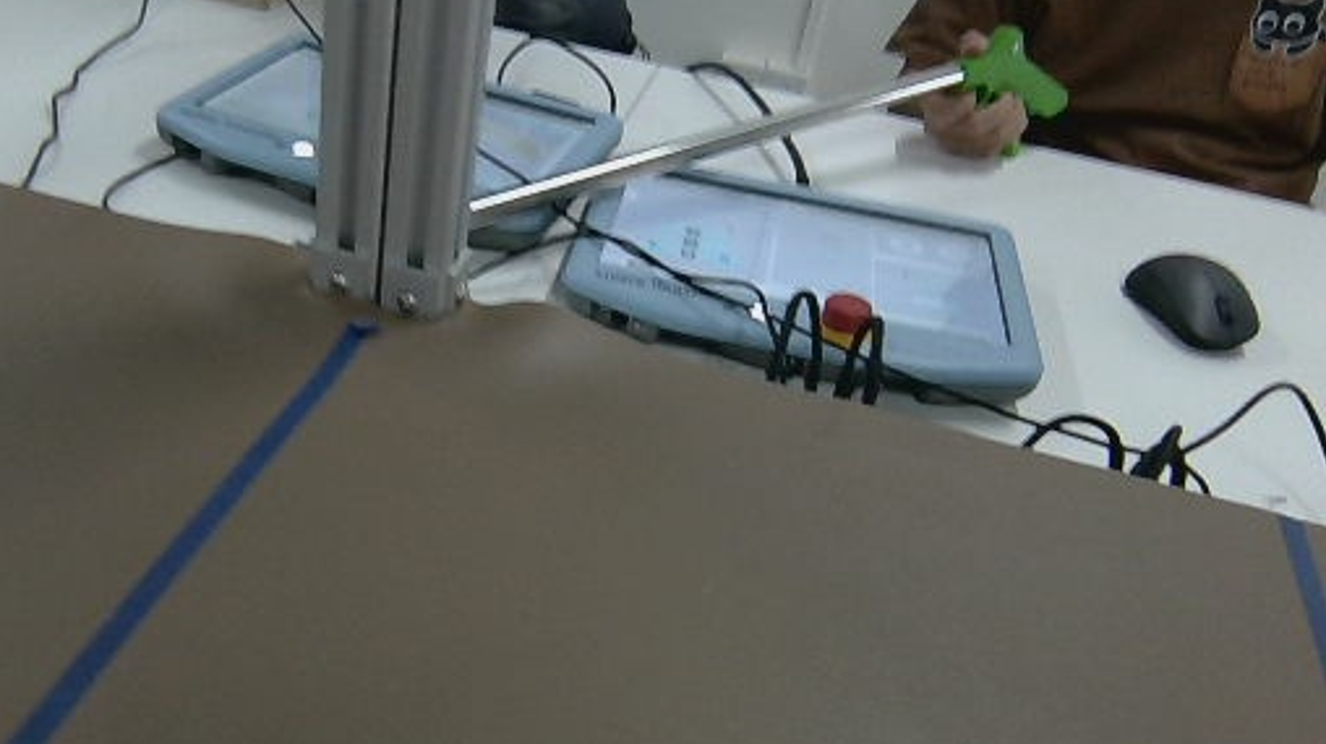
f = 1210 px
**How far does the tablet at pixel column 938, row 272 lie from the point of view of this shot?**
about 32.1 inches

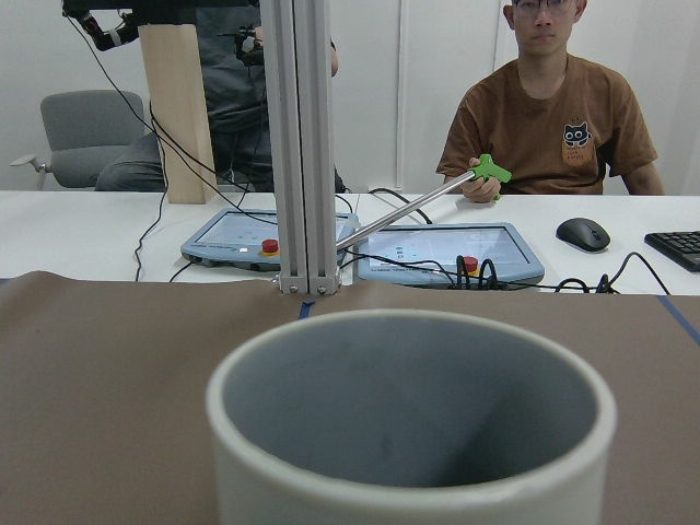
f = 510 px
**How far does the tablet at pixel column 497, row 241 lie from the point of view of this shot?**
about 35.9 inches

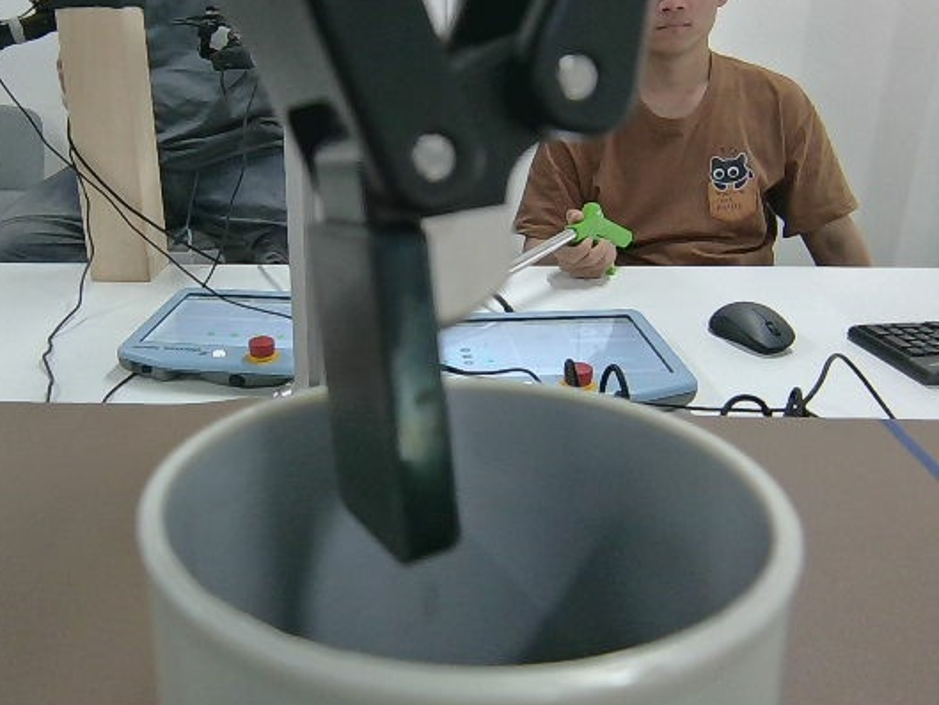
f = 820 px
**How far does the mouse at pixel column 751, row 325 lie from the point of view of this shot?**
about 38.8 inches

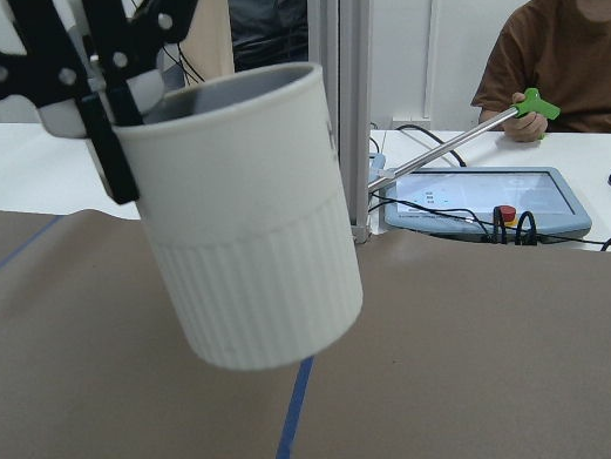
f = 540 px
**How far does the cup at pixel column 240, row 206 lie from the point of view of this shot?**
about 8.4 inches

